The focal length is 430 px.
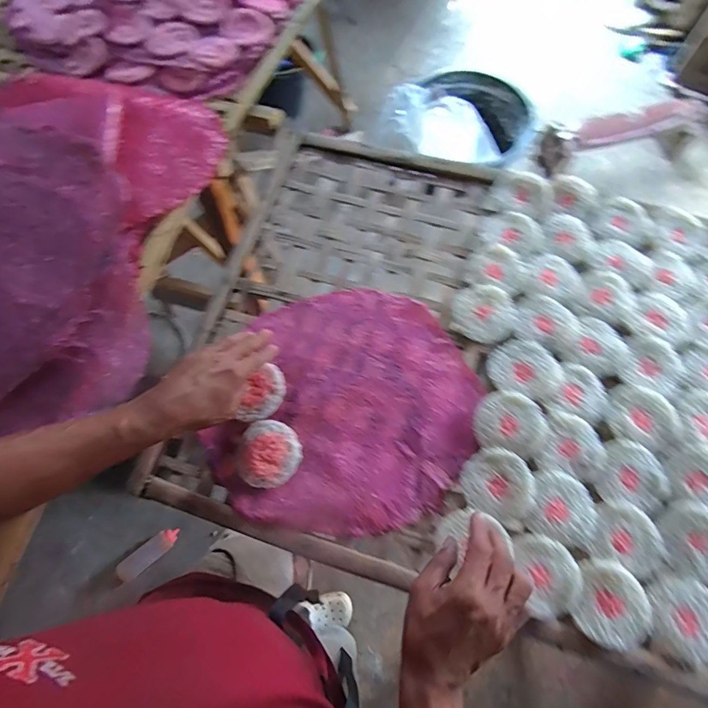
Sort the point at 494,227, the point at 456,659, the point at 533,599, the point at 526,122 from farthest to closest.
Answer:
the point at 526,122, the point at 494,227, the point at 533,599, the point at 456,659

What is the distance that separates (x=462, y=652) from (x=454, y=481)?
7.05 inches

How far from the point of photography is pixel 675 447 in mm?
502

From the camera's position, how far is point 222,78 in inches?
28.93

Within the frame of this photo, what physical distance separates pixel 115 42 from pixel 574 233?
0.800m

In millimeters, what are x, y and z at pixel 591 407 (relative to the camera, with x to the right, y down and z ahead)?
(281, 66, 522)

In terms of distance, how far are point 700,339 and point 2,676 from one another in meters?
0.726

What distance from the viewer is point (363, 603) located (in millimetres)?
1177

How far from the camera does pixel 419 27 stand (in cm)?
221.1

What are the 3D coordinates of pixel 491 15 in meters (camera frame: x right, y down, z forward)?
(0.641, -1.584, 2.169)

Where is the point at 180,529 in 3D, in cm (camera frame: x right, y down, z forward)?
(-51.7, 52.5, 122.2)

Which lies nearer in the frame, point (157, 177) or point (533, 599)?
point (533, 599)

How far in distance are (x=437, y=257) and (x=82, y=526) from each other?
4.288 feet

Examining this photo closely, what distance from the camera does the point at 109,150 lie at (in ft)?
1.854

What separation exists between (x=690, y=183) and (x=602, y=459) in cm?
190.8

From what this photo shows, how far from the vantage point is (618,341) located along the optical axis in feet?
1.830

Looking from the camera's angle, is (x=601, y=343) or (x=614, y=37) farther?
(x=614, y=37)

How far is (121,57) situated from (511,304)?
2.499ft

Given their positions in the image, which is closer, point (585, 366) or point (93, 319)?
point (93, 319)

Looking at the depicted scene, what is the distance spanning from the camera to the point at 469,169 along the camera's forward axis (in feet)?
2.253

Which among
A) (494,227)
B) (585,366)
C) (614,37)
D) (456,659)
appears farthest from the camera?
(614,37)

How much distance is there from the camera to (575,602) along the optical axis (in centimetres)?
43.7

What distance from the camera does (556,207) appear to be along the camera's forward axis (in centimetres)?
64.6
